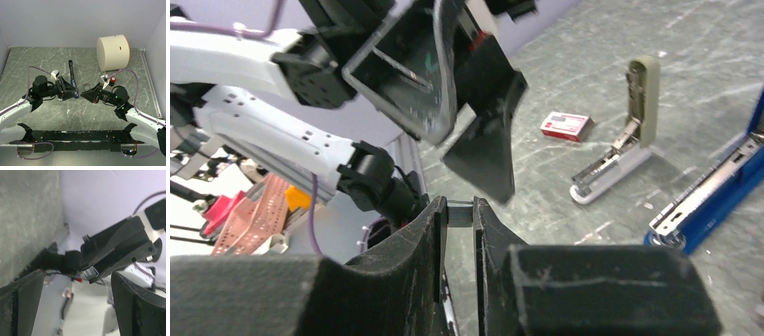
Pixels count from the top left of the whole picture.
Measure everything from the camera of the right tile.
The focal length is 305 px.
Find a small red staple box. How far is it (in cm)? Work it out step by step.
Location: (565, 126)
Edge pixels: (544, 121), (590, 131)
Apparent span = √((590 - 544)² + (131 - 121)²) = 47 px
True span ≈ 7.3 cm
Distance = focal length × true span / apparent span = 305 × 7.3 / 47 = 47.4 cm
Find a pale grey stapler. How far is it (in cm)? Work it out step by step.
Location: (618, 164)
Edge pixels: (595, 199), (660, 71)
Apparent span = √((660 - 595)² + (199 - 71)²) = 144 px
True span ≈ 15.3 cm
Distance = focal length × true span / apparent span = 305 × 15.3 / 144 = 32.4 cm
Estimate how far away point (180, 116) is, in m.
0.382
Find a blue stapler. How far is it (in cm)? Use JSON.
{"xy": [724, 189], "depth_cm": 27.6}
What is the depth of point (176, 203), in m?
2.126
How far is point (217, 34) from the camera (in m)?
0.313
